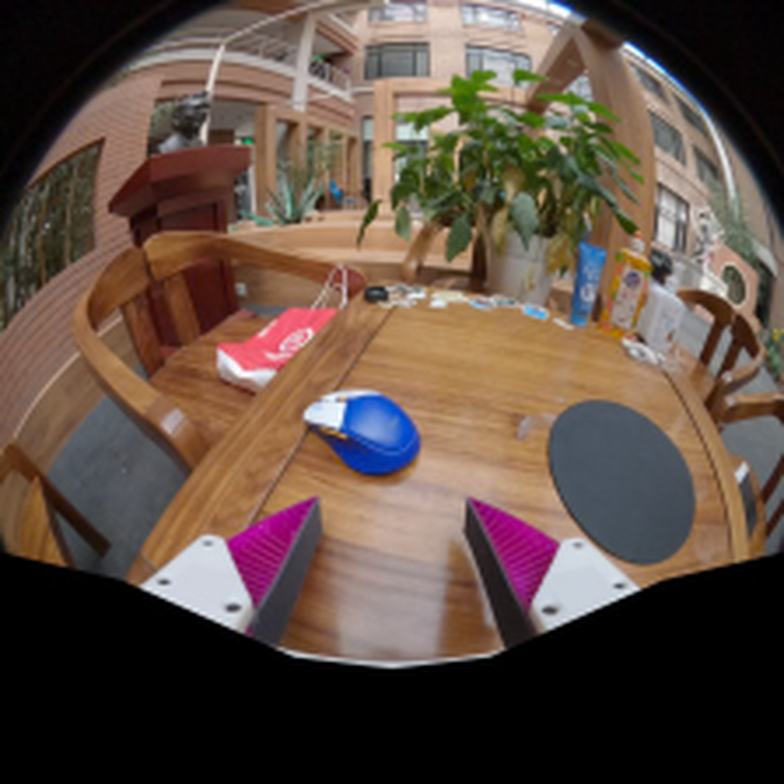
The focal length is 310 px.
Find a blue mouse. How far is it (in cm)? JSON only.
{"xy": [369, 432], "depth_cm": 23.5}
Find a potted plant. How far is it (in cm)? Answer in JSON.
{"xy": [498, 180], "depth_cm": 70.7}
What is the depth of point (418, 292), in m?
0.565
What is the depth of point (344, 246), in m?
1.934
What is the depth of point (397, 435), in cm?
23.7
